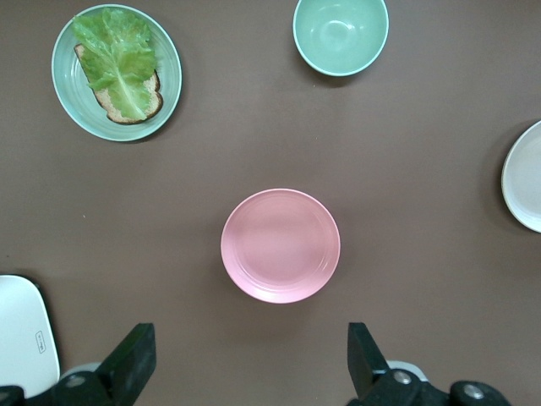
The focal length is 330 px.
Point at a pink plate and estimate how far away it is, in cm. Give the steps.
Location: (281, 238)
Edges: (221, 246), (339, 246)
Apparent size = 339 - 221 = 118 px
Actual size ≈ 19.5 cm
Distance from the camera = focal length × actual size / apparent size = 330 × 19.5 / 118 = 54.5 cm
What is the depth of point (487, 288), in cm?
57.5
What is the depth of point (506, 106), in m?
0.522
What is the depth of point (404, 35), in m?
0.506
